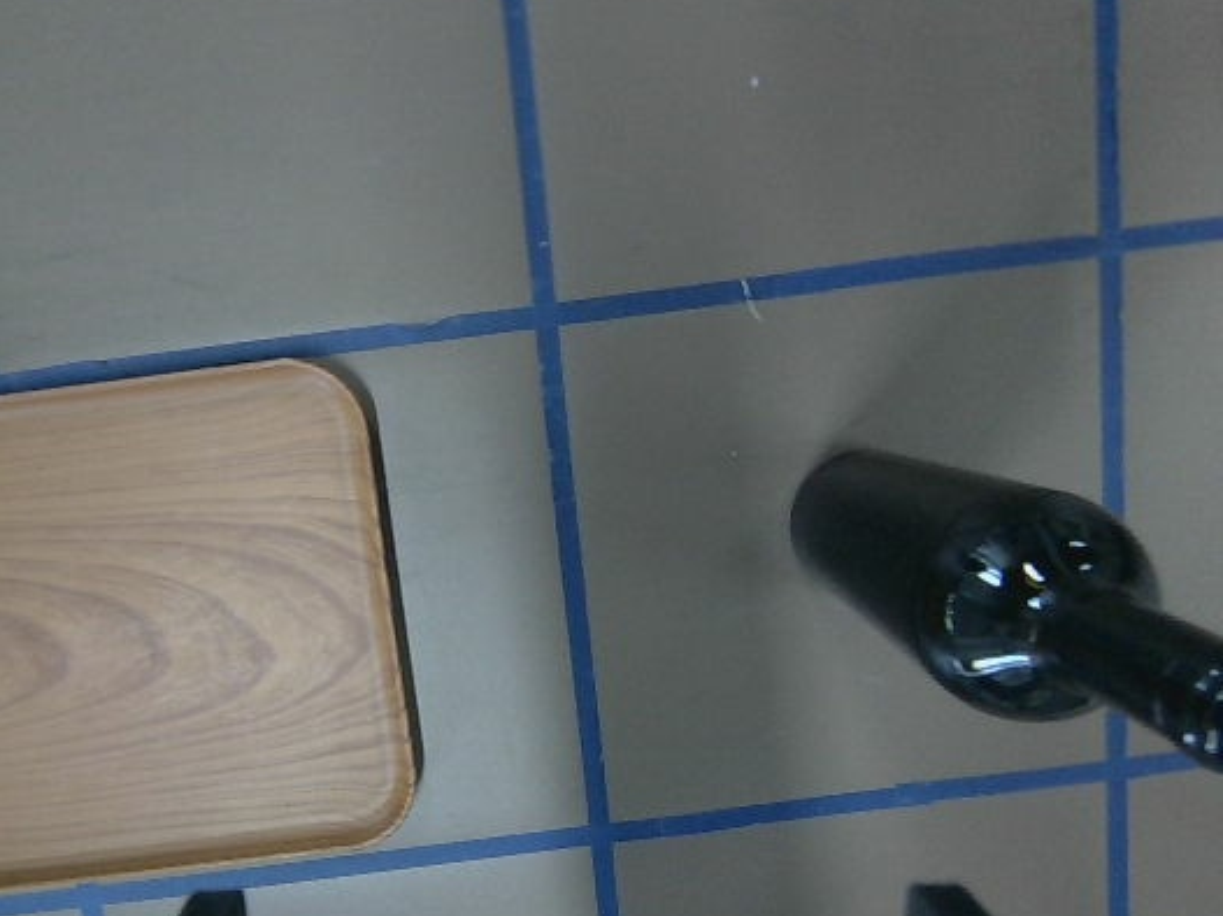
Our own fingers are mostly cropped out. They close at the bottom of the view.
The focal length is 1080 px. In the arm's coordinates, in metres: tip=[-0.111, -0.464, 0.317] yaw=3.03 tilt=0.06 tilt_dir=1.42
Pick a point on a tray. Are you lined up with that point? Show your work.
Tray: at (68, 633)
Spot straight below the gripper: (515, 535)
Offset right in the picture: about -0.201 m
Offset up in the picture: about -0.043 m
Picture right, in the arm's axes = (cos(yaw), sin(yaw)) = (cos(3.03), sin(3.03)) = (-0.994, 0.111)
Picture up, in the arm's axes = (-sin(yaw), cos(yaw)) = (-0.111, -0.994)
Move = offset right * picture right + offset up * picture up = -0.201 * (-0.994, 0.111) + (-0.043) * (-0.111, -0.994) = (0.205, 0.020) m
Goal = tip + move = (-0.111, -0.464) + (0.205, 0.020) = (0.094, -0.444) m
Distance to move = sqrt(0.205^2 + 0.020^2) = 0.206 m
Lined up (within 0.02 m)? 0.206 >= 0.02, so no
